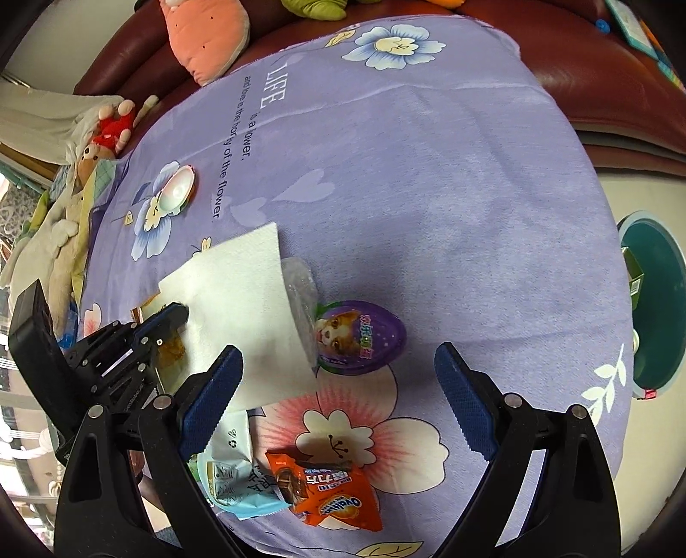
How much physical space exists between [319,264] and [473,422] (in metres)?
0.163

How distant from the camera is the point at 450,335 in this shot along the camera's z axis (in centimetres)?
16.4

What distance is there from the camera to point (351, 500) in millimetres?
128

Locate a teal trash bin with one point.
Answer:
(652, 301)

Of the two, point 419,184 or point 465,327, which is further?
point 419,184

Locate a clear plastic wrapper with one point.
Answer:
(300, 292)

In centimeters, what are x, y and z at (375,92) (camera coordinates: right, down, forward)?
(3.9, -20.0, 23.4)

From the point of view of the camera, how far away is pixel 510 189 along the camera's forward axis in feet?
0.552

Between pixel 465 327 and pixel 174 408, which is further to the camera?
pixel 465 327

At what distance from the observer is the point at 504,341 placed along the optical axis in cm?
15.0

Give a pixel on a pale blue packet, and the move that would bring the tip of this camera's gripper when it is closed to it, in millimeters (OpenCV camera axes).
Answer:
[232,477], offset (-94, 138, 38)

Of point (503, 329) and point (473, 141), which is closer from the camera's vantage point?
point (503, 329)

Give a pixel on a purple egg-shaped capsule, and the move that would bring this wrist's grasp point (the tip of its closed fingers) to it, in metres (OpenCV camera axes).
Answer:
(362, 335), offset (0.014, 0.000, 0.034)

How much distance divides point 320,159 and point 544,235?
0.208 m

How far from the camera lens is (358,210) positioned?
0.209 meters

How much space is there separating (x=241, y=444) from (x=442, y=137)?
32.1 cm

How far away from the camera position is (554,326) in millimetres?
138

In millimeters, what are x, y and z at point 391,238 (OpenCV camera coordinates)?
(39, -29, 195)

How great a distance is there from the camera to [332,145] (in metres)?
0.235

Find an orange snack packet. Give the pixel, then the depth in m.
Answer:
(326,489), 0.128 m

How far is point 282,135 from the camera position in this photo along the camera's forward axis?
262 mm

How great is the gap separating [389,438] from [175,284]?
8.70 inches
